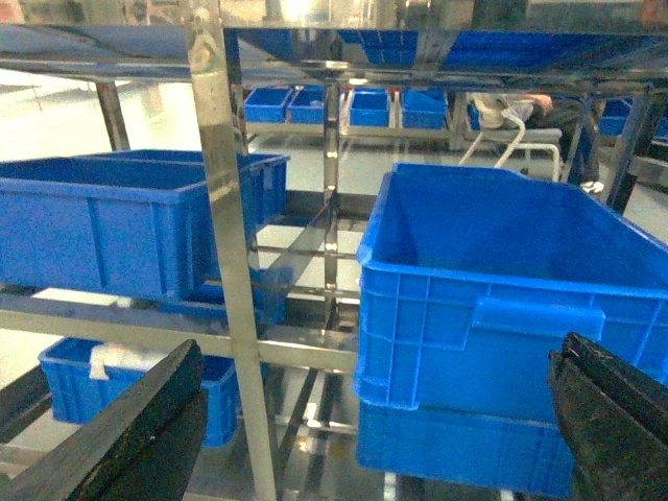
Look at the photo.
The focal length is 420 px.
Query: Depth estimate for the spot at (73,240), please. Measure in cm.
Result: That's 61.9 cm.
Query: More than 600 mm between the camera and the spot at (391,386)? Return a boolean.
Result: false
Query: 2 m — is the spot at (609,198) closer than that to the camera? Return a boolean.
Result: true
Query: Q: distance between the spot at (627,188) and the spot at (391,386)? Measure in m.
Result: I'd say 0.923 m.
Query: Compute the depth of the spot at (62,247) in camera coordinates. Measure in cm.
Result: I'd say 62.8 cm.
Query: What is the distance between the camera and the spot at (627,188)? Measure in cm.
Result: The depth is 102.0 cm.
